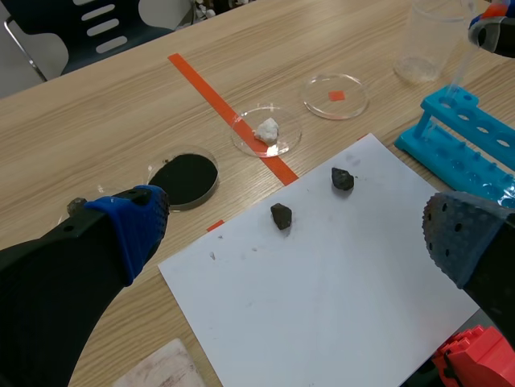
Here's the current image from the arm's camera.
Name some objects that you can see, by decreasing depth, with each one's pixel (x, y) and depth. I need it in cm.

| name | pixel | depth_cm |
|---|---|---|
| black chair | [91, 31] | 101.0 |
| red plastic part | [334, 95] | 44.6 |
| clear petri dish | [337, 97] | 44.5 |
| clear petri dish | [244, 126] | 41.9 |
| white rock | [267, 131] | 39.4 |
| clear plastic beaker | [434, 28] | 39.0 |
| black powder dish | [188, 180] | 36.9 |
| blue test tube rack | [462, 168] | 35.4 |
| dark rock | [341, 179] | 34.6 |
| dark rock | [76, 204] | 33.8 |
| dark rock | [282, 215] | 32.4 |
| white paper sheet | [331, 279] | 30.3 |
| red plastic part | [479, 356] | 23.3 |

